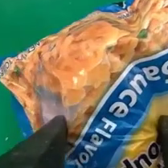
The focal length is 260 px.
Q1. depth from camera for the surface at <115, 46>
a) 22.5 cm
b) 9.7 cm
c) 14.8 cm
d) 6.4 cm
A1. b

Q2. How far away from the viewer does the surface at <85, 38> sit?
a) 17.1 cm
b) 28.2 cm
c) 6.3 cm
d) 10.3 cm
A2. d

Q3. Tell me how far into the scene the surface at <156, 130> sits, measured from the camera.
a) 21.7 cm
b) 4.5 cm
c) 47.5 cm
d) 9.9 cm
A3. d

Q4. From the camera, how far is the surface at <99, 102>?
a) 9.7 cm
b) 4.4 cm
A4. a

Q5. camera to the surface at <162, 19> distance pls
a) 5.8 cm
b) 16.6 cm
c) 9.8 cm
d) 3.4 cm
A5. c

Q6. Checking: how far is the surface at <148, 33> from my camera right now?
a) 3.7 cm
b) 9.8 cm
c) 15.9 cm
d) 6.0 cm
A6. b

